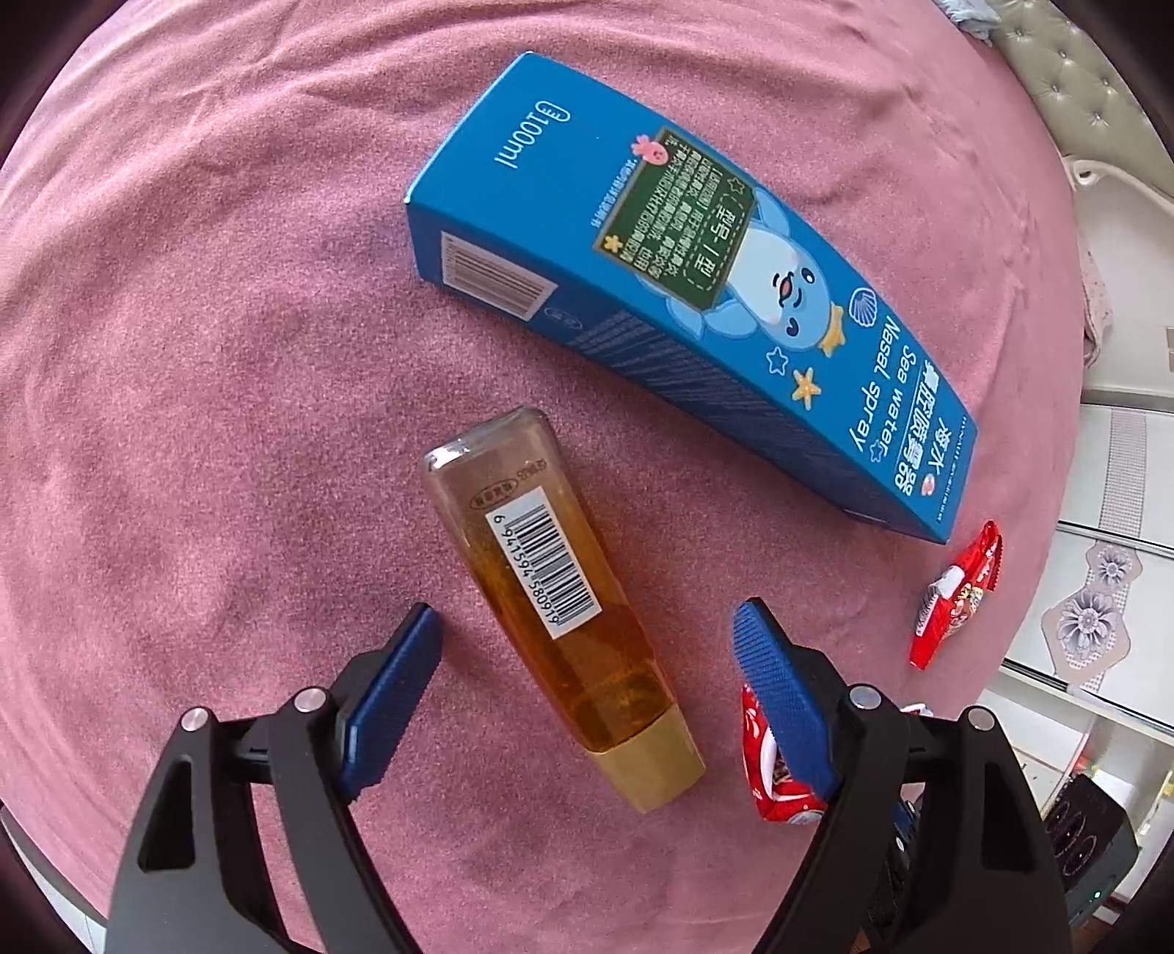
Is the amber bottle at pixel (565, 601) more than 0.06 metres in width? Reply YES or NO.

NO

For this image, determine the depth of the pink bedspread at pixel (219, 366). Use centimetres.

8.4 centimetres

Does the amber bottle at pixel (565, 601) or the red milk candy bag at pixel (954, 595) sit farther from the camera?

the red milk candy bag

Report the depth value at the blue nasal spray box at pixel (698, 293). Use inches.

3.0 inches

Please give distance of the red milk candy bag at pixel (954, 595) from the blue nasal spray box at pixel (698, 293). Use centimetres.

20.2 centimetres

